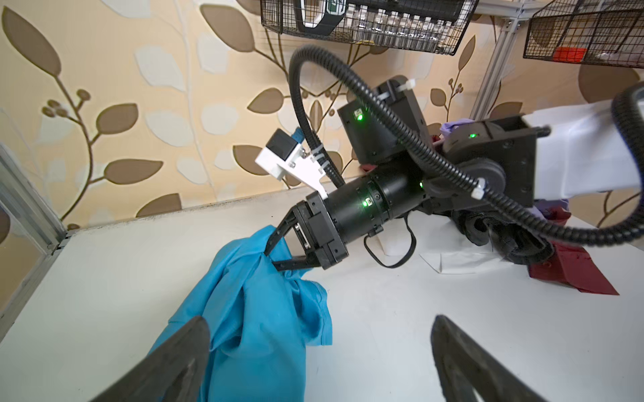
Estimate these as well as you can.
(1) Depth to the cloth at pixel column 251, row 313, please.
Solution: I'd estimate 20 centimetres.
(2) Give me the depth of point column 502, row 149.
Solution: Its depth is about 17 centimetres.
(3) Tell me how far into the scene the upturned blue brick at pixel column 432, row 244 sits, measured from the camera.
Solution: I can't spot any upturned blue brick.
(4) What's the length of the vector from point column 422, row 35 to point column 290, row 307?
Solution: About 48 centimetres.
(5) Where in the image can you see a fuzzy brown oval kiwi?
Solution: The camera can't see the fuzzy brown oval kiwi from here.
